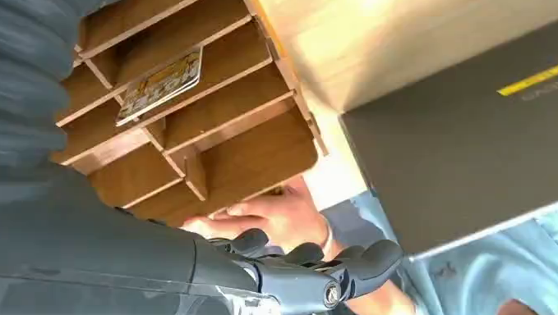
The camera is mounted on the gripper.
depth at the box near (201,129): 10 inches
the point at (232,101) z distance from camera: 10 inches
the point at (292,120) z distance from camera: 12 inches
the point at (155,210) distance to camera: 12 inches
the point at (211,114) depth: 10 inches
